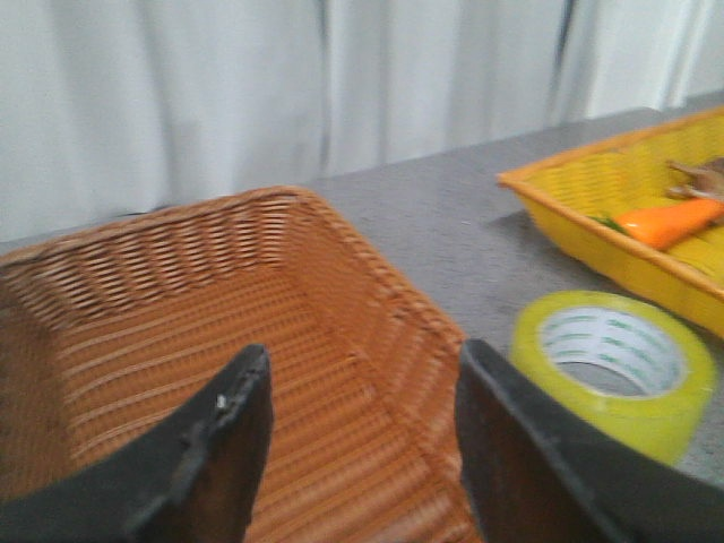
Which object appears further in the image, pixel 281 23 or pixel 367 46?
pixel 367 46

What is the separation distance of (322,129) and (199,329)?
282mm

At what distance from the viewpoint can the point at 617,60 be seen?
30.77 inches

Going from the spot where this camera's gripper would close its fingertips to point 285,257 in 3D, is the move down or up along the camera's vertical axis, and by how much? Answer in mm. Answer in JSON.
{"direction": "up", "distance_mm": 26}

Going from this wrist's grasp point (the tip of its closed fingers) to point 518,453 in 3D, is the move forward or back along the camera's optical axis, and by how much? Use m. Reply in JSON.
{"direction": "back", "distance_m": 0.034}

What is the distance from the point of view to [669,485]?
0.063 meters

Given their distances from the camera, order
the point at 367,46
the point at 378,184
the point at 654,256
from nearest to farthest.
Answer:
the point at 654,256, the point at 367,46, the point at 378,184

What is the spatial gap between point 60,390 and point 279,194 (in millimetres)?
208

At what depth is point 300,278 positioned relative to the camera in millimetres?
436

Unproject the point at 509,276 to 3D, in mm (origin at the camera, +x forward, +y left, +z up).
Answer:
(474, -124, -24)

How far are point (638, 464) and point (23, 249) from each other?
412 mm

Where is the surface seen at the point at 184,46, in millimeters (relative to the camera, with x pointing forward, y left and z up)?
(518, 164, 186)

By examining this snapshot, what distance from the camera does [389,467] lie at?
302 mm

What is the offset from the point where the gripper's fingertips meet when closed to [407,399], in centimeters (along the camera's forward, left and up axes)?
(21.1, -2.7, -5.5)

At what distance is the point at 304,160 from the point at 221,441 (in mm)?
544

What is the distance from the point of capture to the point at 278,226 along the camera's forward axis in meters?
0.457

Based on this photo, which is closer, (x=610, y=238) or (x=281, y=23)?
(x=610, y=238)

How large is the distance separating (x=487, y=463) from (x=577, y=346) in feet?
1.031

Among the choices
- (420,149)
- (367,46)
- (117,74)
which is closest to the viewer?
(117,74)

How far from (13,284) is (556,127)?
67.5 centimetres

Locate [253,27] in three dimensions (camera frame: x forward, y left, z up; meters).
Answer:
(0.498, 0.097, 0.196)

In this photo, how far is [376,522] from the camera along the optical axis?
0.907 feet

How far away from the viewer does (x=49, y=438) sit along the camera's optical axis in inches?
11.96

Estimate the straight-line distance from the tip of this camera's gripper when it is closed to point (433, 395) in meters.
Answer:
0.207

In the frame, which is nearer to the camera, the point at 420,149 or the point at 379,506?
the point at 379,506

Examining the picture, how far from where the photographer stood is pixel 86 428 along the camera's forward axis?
0.325 metres

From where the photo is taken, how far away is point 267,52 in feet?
1.688
